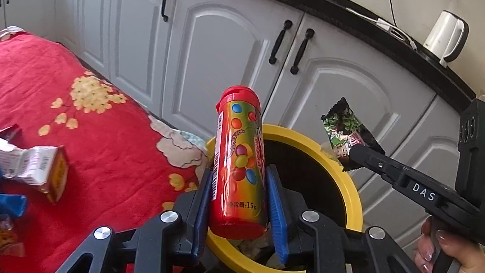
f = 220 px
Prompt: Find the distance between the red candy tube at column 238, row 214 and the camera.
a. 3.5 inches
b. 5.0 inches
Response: a.

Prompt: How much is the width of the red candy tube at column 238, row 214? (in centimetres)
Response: 2.5 centimetres

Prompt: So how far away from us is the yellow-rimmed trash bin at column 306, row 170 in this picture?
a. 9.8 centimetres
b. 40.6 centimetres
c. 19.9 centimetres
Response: b.

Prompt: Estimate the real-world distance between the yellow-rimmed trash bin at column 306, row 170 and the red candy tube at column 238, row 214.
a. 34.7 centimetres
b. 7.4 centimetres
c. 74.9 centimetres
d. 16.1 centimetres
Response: a.

